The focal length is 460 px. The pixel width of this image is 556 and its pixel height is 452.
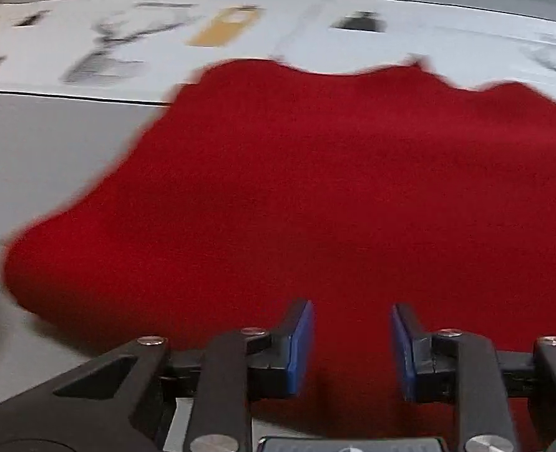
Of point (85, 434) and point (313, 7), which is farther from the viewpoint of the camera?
point (313, 7)

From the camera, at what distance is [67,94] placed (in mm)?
491

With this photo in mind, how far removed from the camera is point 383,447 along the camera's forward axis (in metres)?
0.059

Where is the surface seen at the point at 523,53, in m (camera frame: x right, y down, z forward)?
(0.274, -0.196, 0.450)

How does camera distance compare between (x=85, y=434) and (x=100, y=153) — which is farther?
(x=100, y=153)

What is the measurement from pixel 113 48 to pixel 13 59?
19.7cm

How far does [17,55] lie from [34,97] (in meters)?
0.186

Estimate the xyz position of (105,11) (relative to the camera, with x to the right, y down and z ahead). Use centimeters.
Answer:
(-29.3, -34.0, 67.0)

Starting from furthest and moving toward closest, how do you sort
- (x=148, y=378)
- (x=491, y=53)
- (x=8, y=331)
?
(x=491, y=53)
(x=8, y=331)
(x=148, y=378)

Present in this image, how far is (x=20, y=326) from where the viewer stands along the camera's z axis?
0.283 m

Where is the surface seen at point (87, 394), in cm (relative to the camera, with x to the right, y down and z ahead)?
(-3.7, 3.2, 8.1)

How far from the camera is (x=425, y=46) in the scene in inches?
18.63

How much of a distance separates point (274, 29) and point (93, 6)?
0.385 m

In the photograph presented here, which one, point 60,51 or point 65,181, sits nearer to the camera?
point 65,181

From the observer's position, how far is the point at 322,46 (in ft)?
1.613

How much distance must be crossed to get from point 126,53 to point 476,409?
22.76 inches

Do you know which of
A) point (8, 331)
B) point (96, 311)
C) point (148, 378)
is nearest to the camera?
point (148, 378)

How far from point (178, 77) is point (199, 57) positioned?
0.149 ft

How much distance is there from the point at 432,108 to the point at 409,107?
1.9cm

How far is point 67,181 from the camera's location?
1.250 feet

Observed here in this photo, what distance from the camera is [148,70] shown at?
0.500 m

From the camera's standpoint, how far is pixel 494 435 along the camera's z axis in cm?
5.8

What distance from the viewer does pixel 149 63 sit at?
51.1 cm
